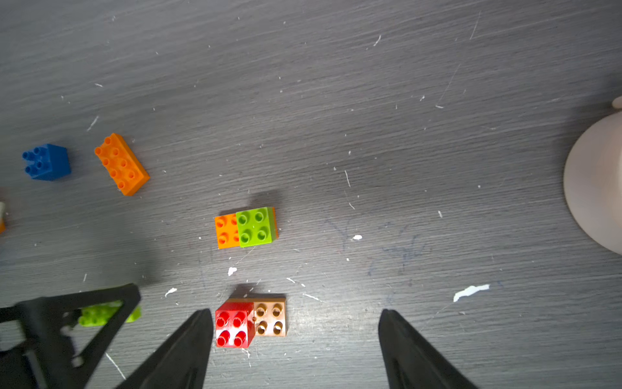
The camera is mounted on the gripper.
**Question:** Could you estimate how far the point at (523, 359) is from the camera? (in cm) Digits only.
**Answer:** 19.2

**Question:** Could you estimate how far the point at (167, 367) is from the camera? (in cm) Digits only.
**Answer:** 6.8

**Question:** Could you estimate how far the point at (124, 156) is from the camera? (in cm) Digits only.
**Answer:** 24.7

